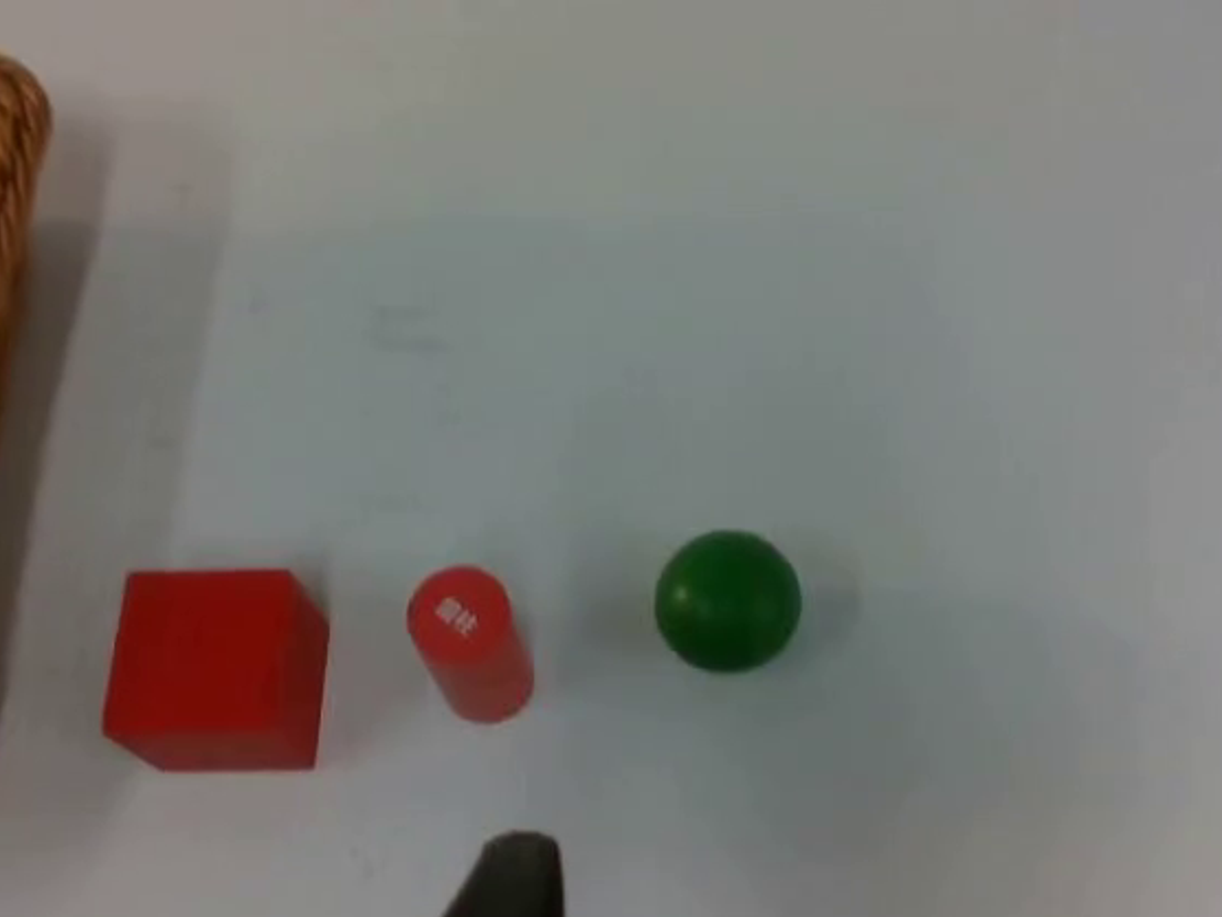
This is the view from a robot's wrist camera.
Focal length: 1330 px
true distance the red cube near [218, 649] to the red cylinder near [462, 632] ... 7 cm
the red cylinder near [462, 632] width ... 3 cm
camera depth of the red cube near [218, 649] ... 38 cm
the red cube near [218, 649] grip opening ... 6 cm
